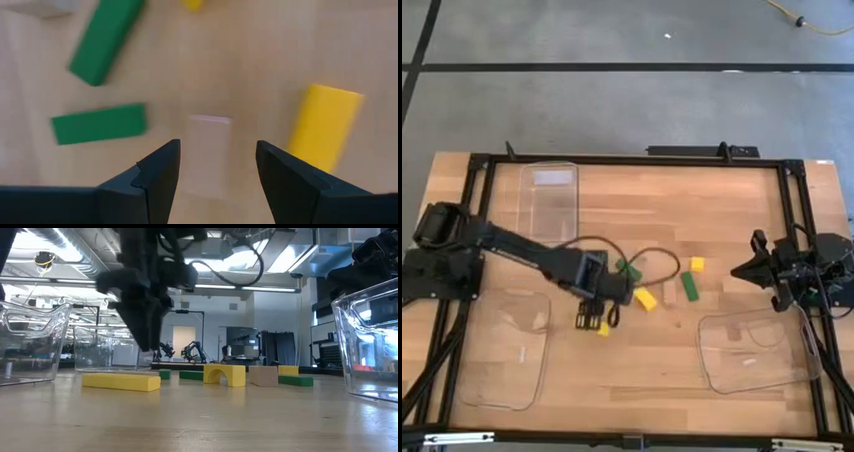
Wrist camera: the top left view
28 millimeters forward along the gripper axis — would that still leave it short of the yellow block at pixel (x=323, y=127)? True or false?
True

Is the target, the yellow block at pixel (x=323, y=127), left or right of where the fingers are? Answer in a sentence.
The side of the gripper that the yellow block at pixel (x=323, y=127) is on is the right.

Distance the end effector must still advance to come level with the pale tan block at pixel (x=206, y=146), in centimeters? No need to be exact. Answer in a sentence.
Along the gripper's pointing direction, the pale tan block at pixel (x=206, y=146) lies ahead of the fingertips by 7 centimeters.

